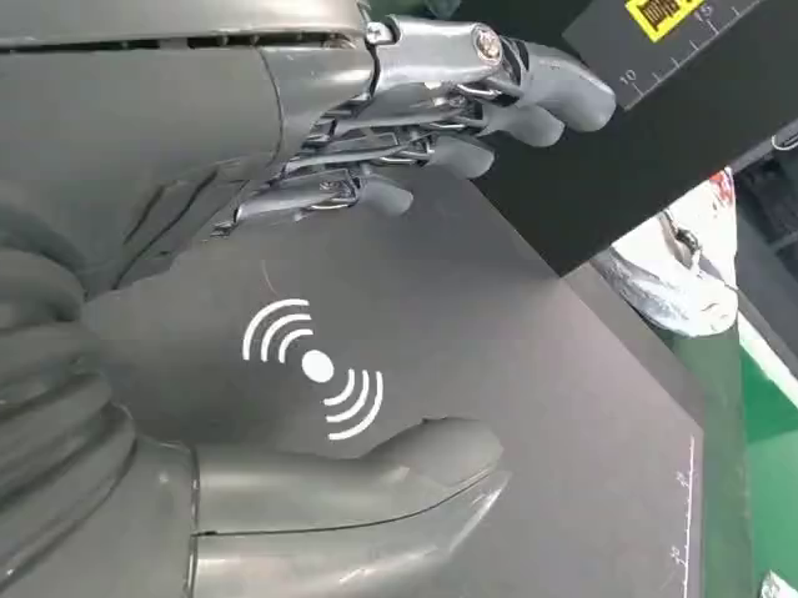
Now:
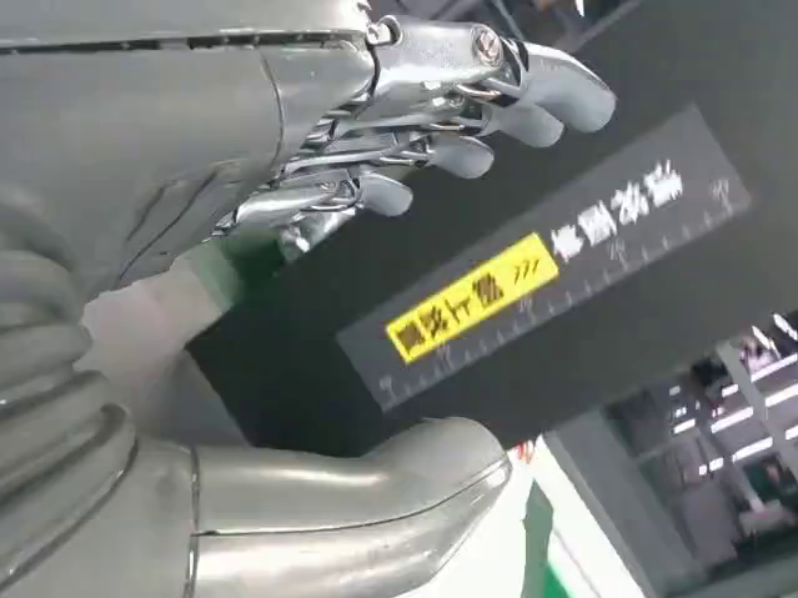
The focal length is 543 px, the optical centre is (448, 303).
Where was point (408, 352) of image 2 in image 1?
[651, 37]
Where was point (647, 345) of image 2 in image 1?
out of view
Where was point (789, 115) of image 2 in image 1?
out of view
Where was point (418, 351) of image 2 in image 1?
[664, 33]
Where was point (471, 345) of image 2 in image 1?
[735, 5]
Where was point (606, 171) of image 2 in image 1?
out of view
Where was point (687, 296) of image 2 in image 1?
out of view
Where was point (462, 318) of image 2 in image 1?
out of view
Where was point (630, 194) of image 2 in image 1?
out of view
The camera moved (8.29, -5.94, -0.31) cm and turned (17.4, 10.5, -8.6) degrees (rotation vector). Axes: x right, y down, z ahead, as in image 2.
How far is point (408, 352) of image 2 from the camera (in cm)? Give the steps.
Same point in image 1: (651, 37)
Lens distortion: small
Corrected for the turn = (651, 37) rotated by (-17.4, -10.5, 8.6) degrees = (552, 249)
Disparity in x = 552 - 408 = 144 px
Pixels from centre = 552 - 448 = 104 px
Depth = (focal length · move right - pixels from centre · move ahead) / disparity = (543 · 8.29 - 104 · (-0.31)) / 144 = (4501.47 - (-32.24)) / 144 = 4533.71 / 144 = 31.5 cm
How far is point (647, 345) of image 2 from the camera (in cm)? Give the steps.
Same point in image 1: out of view, so can't triangulate
Estimated depth ≈ 27.2 cm
